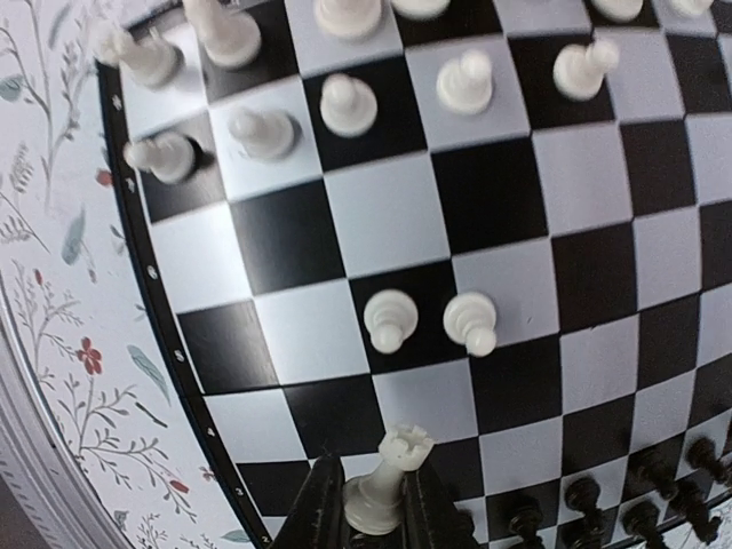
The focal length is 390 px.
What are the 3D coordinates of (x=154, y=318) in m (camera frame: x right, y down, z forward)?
(-0.077, 0.017, 0.126)

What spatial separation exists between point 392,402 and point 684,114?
0.143m

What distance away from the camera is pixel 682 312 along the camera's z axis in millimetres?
110

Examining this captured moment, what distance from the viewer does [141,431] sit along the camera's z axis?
15.8cm

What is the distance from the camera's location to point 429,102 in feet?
0.342

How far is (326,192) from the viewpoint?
112mm

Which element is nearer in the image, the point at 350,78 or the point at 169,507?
the point at 350,78

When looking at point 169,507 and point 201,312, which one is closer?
point 201,312

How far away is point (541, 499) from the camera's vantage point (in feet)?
0.425

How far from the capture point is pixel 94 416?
0.160 meters

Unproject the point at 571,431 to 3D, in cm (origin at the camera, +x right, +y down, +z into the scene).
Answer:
(7.5, 5.9, 12.2)

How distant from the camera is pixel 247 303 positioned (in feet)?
0.398

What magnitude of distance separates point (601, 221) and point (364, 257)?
0.076 metres

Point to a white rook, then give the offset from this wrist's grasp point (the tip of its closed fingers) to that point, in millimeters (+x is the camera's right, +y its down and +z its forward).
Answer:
[395, 463], offset (5, -10, -15)

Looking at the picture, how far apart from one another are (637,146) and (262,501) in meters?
0.193

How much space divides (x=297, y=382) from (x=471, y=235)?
7.3 cm

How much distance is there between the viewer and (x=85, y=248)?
140 mm

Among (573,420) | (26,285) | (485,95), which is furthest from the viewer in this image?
(26,285)
